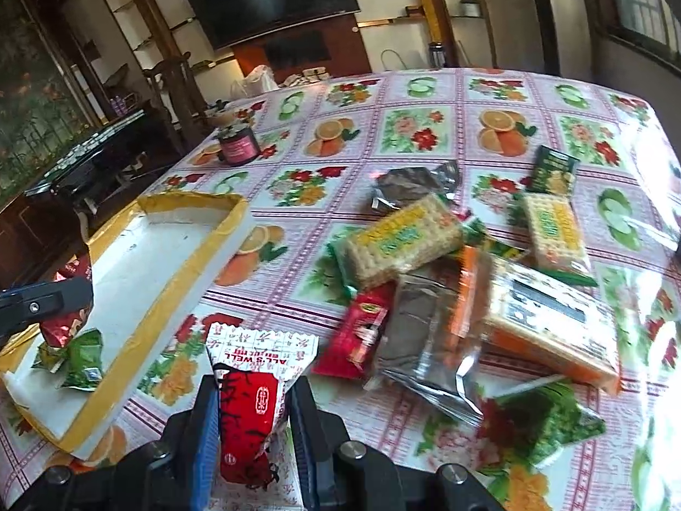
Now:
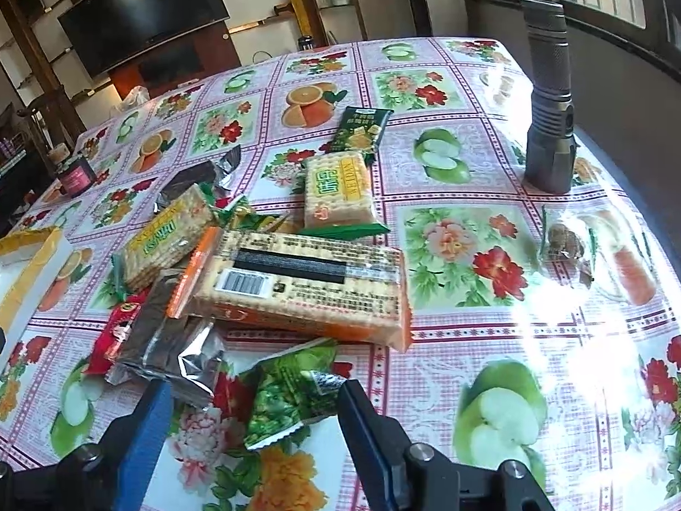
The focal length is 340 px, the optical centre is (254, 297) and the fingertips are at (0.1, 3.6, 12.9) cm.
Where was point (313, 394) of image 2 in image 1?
[577, 424]
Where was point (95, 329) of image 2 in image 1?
[312, 322]
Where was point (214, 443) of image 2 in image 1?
[468, 461]
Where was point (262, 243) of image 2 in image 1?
[525, 277]
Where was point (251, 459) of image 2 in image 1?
[501, 477]
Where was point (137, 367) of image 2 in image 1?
[407, 380]
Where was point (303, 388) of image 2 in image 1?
[573, 418]
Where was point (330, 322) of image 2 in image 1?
[577, 364]
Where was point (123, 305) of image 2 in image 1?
[363, 305]
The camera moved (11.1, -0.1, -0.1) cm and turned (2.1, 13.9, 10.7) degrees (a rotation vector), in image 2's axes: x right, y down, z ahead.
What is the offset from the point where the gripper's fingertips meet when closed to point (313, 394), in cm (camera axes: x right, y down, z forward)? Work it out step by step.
In image 1: (577, 424)
Lens distortion: too large to triangulate
Estimated depth ≈ 12.8 cm
Right of the camera ≈ 2.3 cm
Down from the camera ≈ 3.8 cm
From the fingertips = (right, down, depth) - fingertips = (2.3, 3.8, 12.8) - (0.1, 3.6, 12.9) = (2.2, 0.2, -0.1) cm
If I closed now, would that point be between the fingertips? maybe
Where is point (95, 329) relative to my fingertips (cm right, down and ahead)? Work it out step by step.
In image 1: (312, 322)
Lens distortion: too large to triangulate
Estimated depth ≈ 24.4 cm
Right of the camera ≈ -12.3 cm
Down from the camera ≈ 2.5 cm
From the fingertips = (right, down, depth) - fingertips = (-12.3, 2.5, 24.4) - (0.1, 3.6, 12.9) = (-12.4, -1.1, 11.5) cm
If I closed now, would that point be between the fingertips? no
